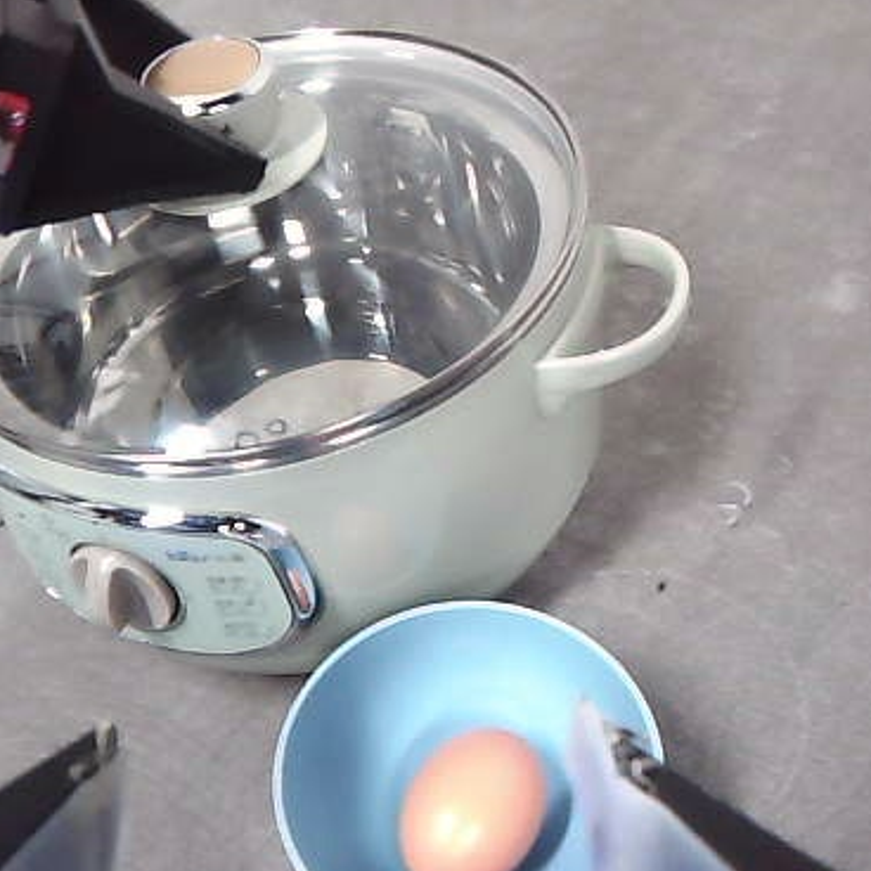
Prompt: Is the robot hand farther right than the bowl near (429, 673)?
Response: No

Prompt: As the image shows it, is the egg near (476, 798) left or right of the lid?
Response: Right

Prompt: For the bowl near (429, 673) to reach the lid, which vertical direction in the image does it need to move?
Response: Up

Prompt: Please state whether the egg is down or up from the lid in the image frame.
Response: Down

